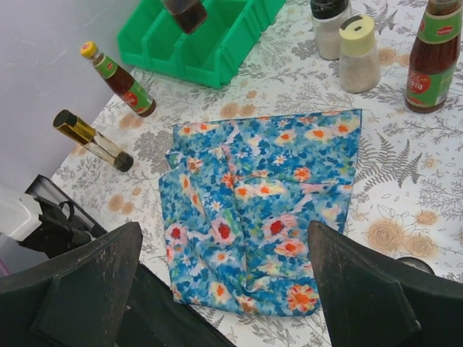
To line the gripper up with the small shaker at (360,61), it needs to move 20.1 centimetres right.
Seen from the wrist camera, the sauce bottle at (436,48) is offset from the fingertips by 24.5 centimetres right.
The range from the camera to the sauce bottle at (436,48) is 35.2 centimetres.
